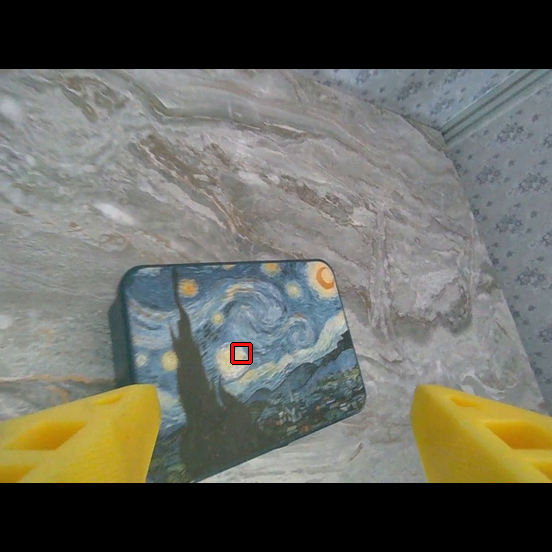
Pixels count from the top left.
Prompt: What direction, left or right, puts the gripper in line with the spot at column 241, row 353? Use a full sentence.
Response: The lateral correction needed for the spot at column 241, row 353 is to the left.

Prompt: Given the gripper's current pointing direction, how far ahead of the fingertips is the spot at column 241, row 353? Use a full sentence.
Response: For the fingertips to be even with the spot at column 241, row 353, the arm must advance 109 millimetres.

